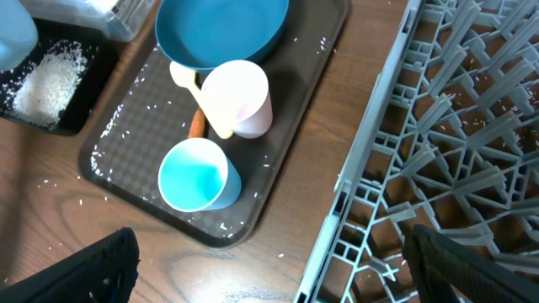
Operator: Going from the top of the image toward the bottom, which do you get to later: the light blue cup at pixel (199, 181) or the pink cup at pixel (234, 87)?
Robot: The light blue cup.
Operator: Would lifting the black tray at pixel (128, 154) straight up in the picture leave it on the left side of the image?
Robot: Yes.
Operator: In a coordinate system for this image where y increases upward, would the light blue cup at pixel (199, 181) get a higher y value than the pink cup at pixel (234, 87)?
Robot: No.
